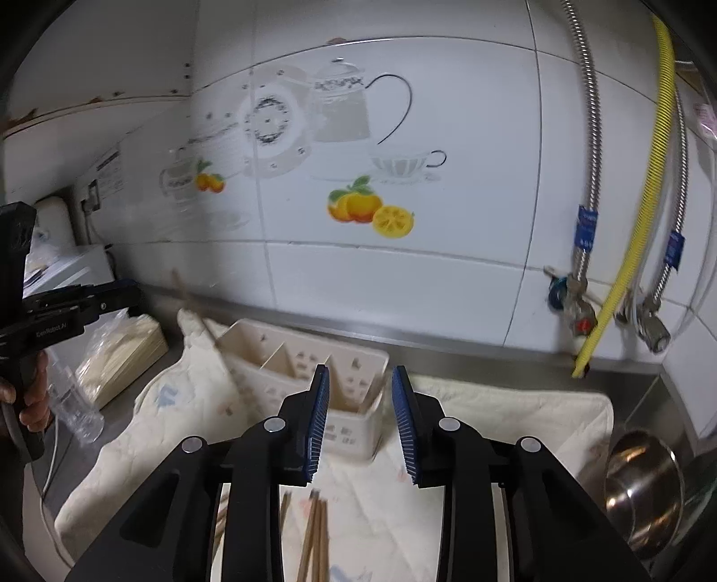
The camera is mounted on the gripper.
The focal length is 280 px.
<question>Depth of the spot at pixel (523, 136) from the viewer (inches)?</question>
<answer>approximately 7.8 inches</answer>
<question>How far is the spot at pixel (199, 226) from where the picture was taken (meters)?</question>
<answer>approximately 0.382 meters</answer>
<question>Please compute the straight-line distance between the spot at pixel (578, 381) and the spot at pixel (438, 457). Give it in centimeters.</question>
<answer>approximately 35.7 centimeters</answer>
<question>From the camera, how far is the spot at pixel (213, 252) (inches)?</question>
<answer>approximately 15.7 inches</answer>
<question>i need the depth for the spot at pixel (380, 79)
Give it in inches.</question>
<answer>approximately 8.4 inches</answer>
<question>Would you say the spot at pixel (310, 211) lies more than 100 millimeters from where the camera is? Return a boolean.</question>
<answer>true</answer>
